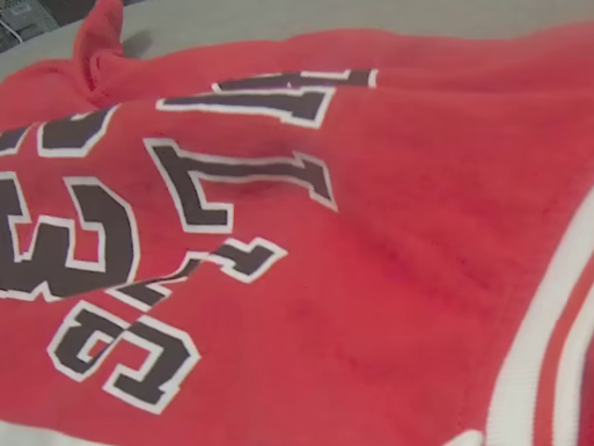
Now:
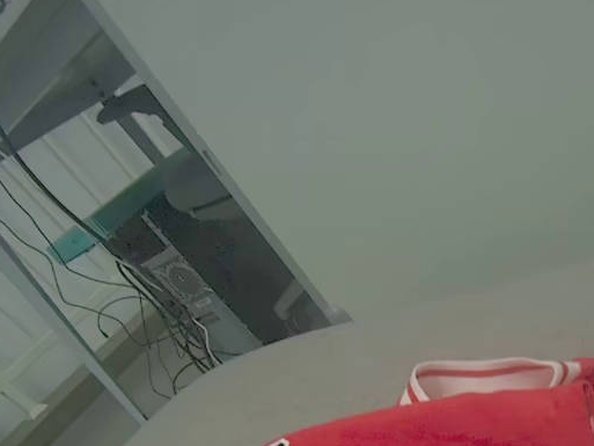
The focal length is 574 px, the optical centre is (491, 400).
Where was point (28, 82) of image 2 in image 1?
out of view
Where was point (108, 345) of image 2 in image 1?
out of view
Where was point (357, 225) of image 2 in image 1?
out of view
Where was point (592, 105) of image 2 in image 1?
out of view
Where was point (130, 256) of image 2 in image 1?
out of view
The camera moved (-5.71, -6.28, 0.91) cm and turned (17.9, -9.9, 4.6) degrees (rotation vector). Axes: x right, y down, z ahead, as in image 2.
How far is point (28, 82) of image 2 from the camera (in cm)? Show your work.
Same point in image 1: out of view, so can't triangulate
Estimated depth ≈ 77.2 cm
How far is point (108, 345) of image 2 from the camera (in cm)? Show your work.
Same point in image 1: out of view, so can't triangulate
Estimated depth ≈ 159.7 cm
